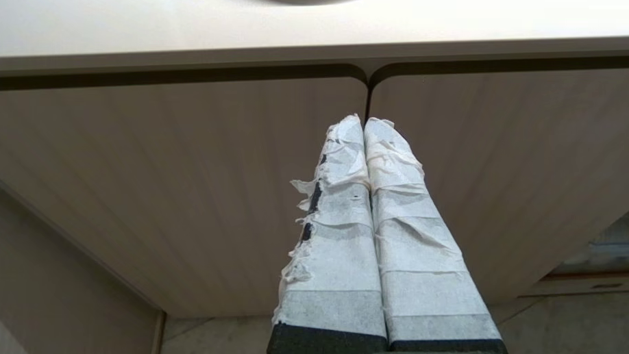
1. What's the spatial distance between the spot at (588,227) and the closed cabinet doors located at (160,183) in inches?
25.2 inches
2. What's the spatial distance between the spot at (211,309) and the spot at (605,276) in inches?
37.1 inches
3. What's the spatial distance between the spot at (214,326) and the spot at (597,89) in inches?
39.3 inches
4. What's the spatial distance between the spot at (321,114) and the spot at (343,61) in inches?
2.5 inches
